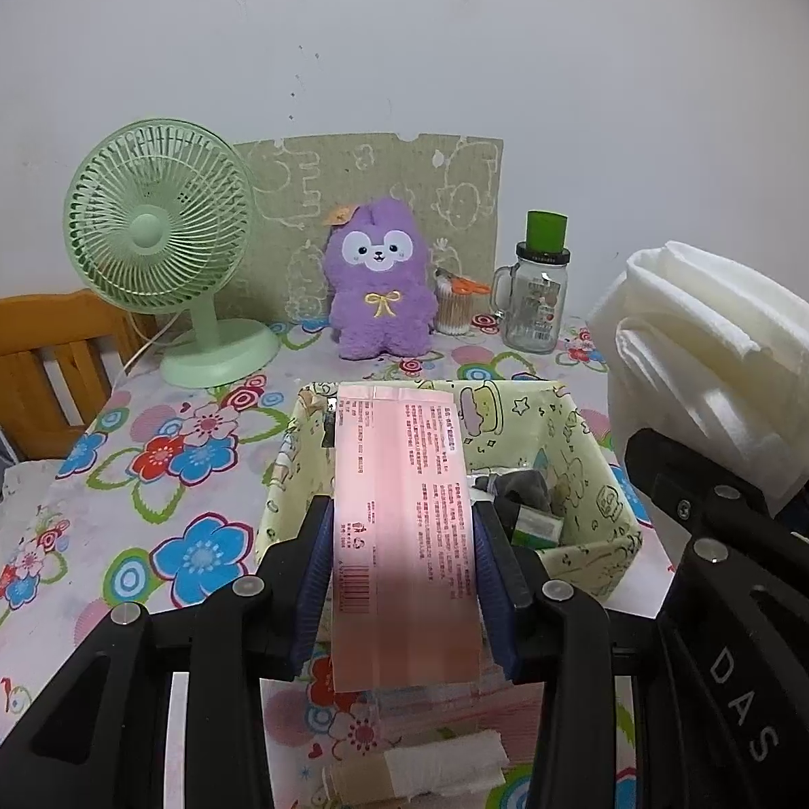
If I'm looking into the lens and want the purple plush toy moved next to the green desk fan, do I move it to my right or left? right
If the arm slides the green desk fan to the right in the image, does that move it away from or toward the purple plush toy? toward
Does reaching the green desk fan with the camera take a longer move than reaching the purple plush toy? no
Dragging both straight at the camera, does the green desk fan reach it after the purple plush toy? no
